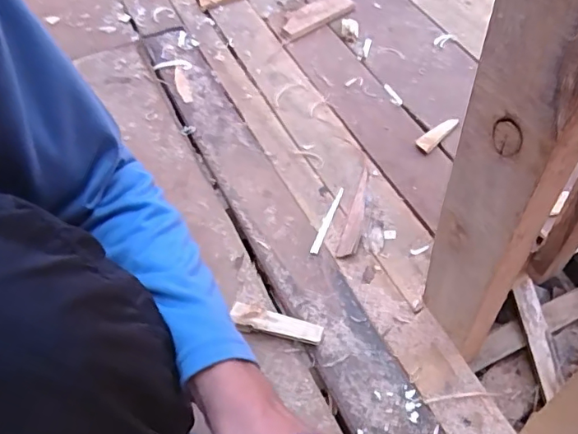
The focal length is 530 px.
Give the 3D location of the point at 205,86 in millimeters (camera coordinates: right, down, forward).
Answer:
(-154, -245, 1028)

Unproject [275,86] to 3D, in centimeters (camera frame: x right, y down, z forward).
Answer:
(-2.5, -24.4, 101.6)

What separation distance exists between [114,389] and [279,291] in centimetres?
50.2

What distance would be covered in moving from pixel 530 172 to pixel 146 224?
0.938 ft

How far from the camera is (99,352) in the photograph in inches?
8.87

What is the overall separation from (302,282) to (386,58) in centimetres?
53.8

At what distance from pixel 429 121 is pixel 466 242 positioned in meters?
0.443

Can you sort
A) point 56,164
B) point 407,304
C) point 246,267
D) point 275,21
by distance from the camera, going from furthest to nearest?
1. point 275,21
2. point 246,267
3. point 407,304
4. point 56,164

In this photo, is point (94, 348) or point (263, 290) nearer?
point (94, 348)

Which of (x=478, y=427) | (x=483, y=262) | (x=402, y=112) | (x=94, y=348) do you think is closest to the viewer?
(x=94, y=348)

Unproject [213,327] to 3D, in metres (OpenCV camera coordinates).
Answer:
(-0.047, 0.070, 0.348)

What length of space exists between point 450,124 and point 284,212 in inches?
12.71

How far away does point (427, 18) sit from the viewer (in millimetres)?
1125

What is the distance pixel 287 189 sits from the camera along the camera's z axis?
0.846 meters

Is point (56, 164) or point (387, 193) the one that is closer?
point (56, 164)

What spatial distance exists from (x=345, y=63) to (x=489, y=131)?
0.659m

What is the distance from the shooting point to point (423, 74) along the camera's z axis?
3.256ft

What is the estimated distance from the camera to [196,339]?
342mm

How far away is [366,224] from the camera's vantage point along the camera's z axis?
783 mm

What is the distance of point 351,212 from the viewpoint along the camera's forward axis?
80.6 cm

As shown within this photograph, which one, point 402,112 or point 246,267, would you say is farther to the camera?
point 402,112

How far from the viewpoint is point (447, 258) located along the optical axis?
576 millimetres

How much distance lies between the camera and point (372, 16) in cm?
113.9
